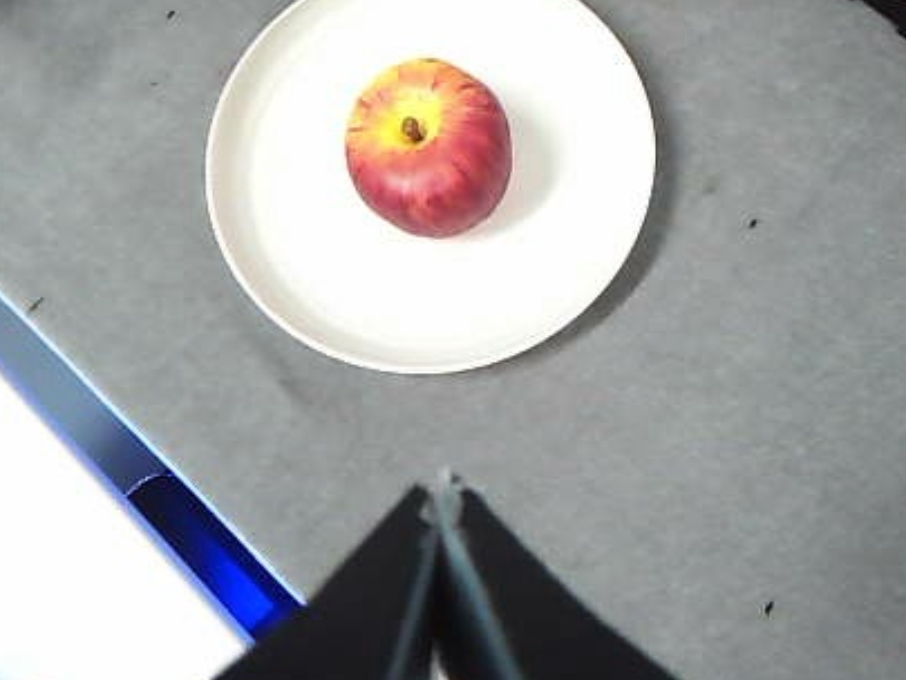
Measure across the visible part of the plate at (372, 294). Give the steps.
True span ≈ 20.1 cm
Endpoints: (206, 164), (654, 164)
Apparent span = 654 − 206 = 448 px
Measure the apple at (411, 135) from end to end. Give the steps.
True span ≈ 7.0 cm
Endpoints: (359, 101), (500, 195)
Apparent span = √((500 − 359)² + (195 − 101)²) = 169 px
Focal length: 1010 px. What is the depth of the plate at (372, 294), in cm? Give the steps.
Distance = focal length × true span ÷ apparent span = 1010 × 20.1 ÷ 448 = 45.3 cm
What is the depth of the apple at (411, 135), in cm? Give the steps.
Distance = focal length × true span ÷ apparent span = 1010 × 7.0 ÷ 169 = 41.8 cm
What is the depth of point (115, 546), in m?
0.431
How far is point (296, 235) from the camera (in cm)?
46.1
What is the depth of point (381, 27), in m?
0.481
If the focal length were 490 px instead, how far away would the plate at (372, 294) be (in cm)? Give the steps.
Distance = focal length × true span ÷ apparent span = 490 × 20.1 ÷ 448 = 22.0 cm
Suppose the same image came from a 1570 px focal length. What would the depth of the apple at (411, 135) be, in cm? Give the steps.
Distance = focal length × true span ÷ apparent span = 1570 × 7.0 ÷ 169 = 65.0 cm
